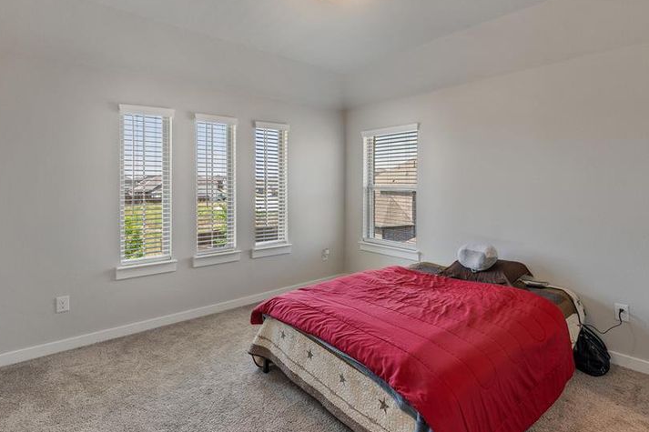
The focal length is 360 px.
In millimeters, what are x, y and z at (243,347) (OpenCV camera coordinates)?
(-659, 1086, 3153)

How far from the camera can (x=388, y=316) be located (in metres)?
2.23

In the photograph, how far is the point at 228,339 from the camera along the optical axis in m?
3.31

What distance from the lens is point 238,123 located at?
396 cm

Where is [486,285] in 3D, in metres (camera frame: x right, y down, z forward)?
(1.29, 0.54, 2.82)

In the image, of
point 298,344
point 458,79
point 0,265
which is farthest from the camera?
point 458,79

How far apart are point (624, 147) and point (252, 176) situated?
3.45 metres

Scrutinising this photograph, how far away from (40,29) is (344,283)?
289cm

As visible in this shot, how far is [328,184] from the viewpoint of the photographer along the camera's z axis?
4.82 meters

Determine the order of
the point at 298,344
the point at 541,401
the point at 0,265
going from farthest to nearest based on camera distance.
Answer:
the point at 0,265
the point at 298,344
the point at 541,401

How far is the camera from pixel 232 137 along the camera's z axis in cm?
396

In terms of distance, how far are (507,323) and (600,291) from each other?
4.08ft

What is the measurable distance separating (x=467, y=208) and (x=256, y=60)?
257cm

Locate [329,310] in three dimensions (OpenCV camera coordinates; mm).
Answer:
(44, 599, 2366)

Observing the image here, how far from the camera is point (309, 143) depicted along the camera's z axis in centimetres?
458

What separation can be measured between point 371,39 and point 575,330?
2.85 metres

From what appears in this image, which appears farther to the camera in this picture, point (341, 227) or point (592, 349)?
point (341, 227)

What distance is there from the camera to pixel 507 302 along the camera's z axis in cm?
241

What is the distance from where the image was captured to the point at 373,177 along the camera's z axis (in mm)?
4608

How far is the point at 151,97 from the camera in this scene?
3412 millimetres

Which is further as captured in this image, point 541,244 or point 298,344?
point 541,244

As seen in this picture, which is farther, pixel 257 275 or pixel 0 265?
pixel 257 275

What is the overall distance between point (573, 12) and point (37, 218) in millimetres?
4259
